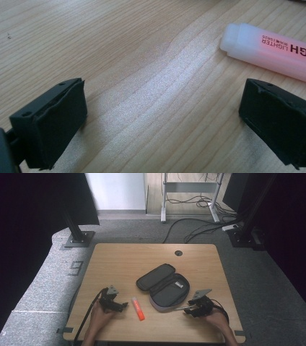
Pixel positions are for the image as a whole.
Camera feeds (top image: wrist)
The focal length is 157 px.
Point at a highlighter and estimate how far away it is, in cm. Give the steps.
Location: (266, 49)
Endpoints: (261, 66), (272, 32)
Apparent size = sqrt((272 - 261)**2 + (66 - 32)**2) = 36 px
Real size ~ 2.4 cm
Distance from the camera = focal length * real size / apparent size = 157 * 2.4 / 36 = 10.5 cm
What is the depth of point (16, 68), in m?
0.11
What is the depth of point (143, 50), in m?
0.11
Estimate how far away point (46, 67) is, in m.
0.11
